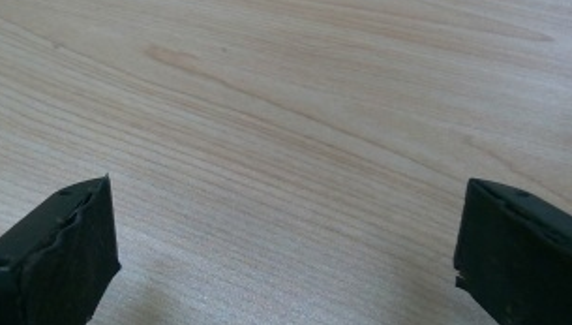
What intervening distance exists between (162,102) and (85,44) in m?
0.044

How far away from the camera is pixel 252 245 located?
11.7 centimetres

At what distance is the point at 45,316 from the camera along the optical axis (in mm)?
61

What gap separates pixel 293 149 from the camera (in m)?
0.134

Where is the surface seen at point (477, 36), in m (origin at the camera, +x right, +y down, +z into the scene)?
(0.073, -0.048, 0.164)

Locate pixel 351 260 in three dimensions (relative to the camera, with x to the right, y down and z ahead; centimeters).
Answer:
(1.8, 2.8, 11.7)

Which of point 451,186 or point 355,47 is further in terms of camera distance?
point 355,47

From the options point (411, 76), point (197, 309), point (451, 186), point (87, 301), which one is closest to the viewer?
point (87, 301)

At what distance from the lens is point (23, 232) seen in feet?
0.208

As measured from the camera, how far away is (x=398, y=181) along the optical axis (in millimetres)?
130

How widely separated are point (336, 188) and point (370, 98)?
0.038m

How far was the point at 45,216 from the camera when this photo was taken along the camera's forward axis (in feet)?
0.226

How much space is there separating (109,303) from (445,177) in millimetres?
106

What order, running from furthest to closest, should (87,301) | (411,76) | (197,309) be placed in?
(411,76) > (197,309) > (87,301)

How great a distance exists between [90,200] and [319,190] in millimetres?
69

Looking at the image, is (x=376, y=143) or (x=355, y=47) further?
(x=355, y=47)

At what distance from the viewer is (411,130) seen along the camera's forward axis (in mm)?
140

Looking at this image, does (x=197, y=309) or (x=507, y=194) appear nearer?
(x=507, y=194)

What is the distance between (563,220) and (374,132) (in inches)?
2.77

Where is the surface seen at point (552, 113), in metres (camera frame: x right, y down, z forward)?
(0.091, -0.017, 0.147)

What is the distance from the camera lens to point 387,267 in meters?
0.116

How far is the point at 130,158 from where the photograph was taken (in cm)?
12.8
